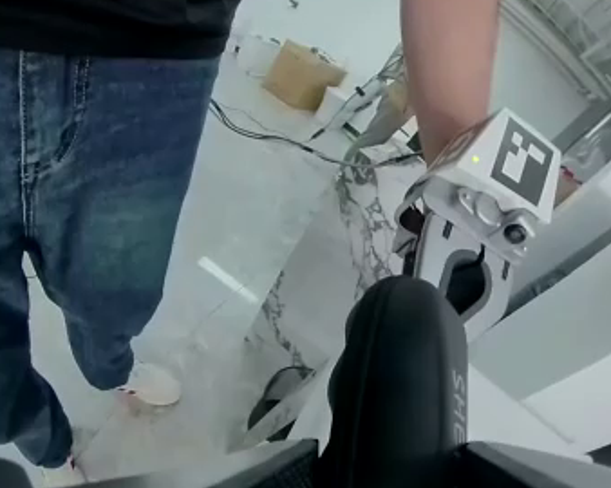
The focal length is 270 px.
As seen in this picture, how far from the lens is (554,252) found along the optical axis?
0.89m

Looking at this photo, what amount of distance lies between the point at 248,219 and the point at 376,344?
58.36 inches

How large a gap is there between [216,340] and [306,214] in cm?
100.0

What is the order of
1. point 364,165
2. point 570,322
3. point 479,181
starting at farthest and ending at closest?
point 364,165, point 570,322, point 479,181

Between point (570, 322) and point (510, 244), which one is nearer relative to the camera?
point (510, 244)

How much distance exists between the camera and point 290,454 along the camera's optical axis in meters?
0.09

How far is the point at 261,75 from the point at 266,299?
3110 mm

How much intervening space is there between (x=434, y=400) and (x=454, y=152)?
0.18 meters

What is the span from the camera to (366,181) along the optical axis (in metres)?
0.59

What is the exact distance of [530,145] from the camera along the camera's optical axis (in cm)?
16.2

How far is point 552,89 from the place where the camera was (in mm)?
2466

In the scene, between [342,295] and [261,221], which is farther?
[261,221]

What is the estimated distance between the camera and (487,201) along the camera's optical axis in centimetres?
17.6

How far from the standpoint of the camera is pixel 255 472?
71 millimetres

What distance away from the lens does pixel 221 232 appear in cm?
138.5

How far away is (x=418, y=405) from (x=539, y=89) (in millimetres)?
4315

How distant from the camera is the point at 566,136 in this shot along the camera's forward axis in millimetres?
1478

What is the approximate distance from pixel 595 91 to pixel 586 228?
10.262ft

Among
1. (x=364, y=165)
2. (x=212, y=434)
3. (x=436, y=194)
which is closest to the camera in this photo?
(x=436, y=194)

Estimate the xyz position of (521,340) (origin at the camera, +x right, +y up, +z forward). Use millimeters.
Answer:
(372, -157, 353)

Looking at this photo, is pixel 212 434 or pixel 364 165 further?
pixel 212 434

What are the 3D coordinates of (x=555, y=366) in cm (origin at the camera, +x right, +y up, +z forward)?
(34.8, -16.1, 25.0)

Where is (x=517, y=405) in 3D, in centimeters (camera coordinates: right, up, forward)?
(26.2, -19.9, 23.2)
